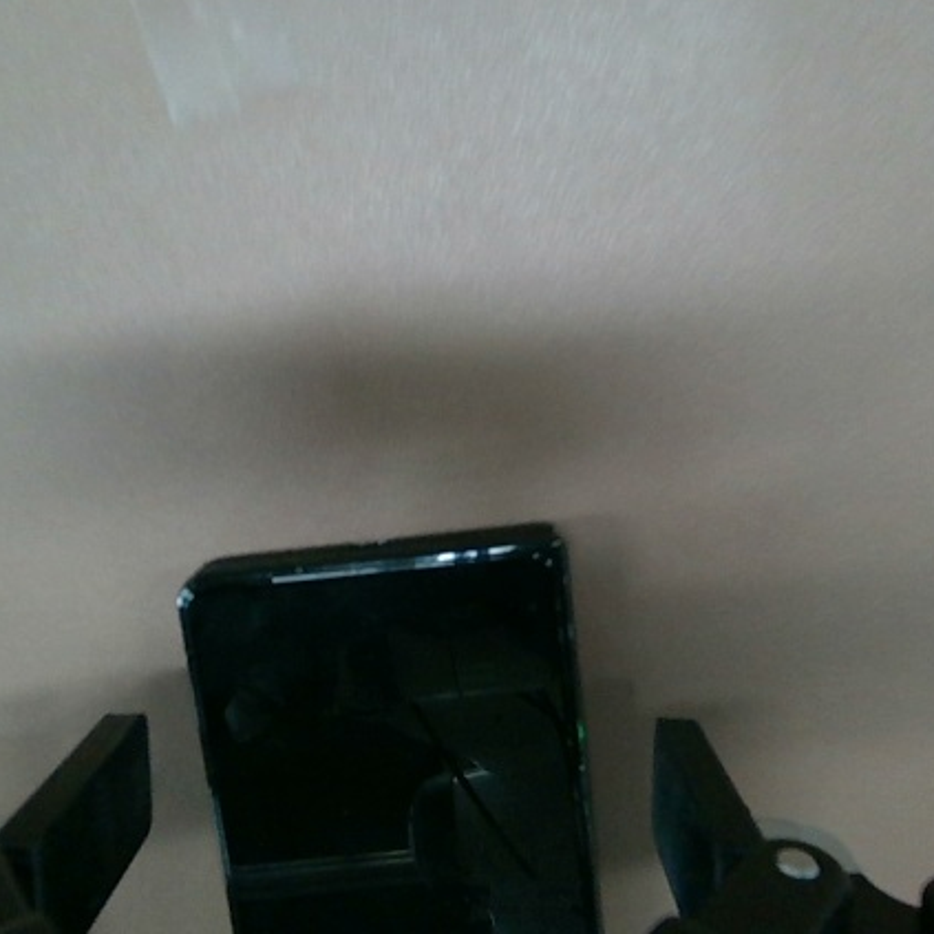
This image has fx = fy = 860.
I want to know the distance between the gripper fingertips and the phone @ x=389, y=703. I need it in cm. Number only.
1.6
